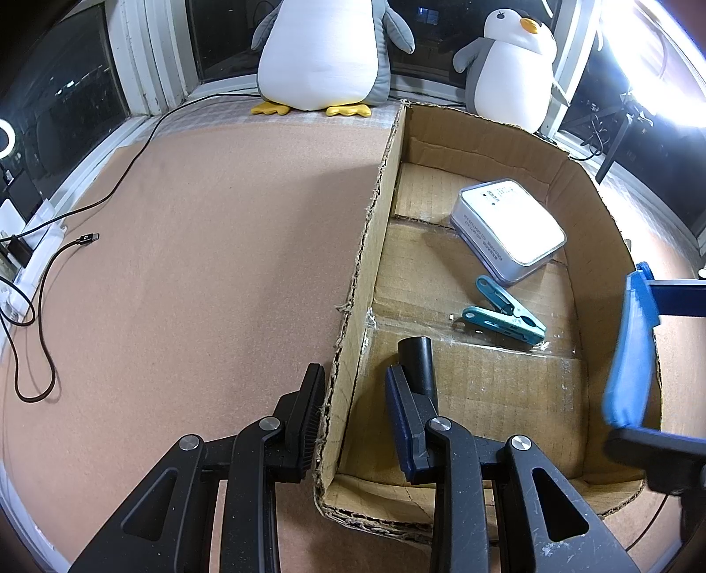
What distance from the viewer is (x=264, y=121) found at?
10.81 inches

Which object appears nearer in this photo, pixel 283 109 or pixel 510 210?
pixel 510 210

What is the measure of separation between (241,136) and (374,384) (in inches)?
11.67

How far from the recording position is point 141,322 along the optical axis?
14.2 centimetres

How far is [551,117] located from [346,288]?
0.475 meters

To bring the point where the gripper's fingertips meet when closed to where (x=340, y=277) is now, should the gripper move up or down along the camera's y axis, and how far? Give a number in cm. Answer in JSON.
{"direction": "up", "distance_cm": 4.9}

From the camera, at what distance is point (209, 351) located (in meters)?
0.138

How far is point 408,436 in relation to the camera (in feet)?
0.248

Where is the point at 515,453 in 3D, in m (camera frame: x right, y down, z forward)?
(0.047, 0.045, 0.060)

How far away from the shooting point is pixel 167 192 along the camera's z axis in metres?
0.205

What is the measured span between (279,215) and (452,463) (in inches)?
7.26

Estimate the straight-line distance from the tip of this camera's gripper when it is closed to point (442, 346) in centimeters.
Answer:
4.9

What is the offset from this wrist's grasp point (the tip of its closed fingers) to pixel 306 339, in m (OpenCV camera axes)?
(-0.026, -0.014, 0.014)

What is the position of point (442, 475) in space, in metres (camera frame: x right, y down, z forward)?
(0.024, 0.049, 0.061)

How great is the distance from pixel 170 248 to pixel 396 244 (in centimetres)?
16.9

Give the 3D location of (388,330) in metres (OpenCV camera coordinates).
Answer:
(0.018, 0.016, 0.144)

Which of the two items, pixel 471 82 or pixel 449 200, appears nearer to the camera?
pixel 449 200

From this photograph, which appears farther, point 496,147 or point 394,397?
point 496,147

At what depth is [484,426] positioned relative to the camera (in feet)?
0.384

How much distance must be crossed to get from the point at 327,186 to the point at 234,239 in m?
0.085

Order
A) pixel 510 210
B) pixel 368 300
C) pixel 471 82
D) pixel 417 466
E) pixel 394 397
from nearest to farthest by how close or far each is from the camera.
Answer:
pixel 417 466 < pixel 394 397 < pixel 368 300 < pixel 510 210 < pixel 471 82

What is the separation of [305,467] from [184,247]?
0.178m

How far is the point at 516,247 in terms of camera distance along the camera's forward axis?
0.472 ft

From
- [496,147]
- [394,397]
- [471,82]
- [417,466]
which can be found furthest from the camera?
[471,82]

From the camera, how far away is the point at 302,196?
0.651 ft

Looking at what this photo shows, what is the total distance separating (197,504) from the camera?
47 mm

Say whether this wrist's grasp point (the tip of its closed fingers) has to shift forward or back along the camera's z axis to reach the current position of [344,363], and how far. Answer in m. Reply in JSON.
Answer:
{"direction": "back", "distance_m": 0.044}
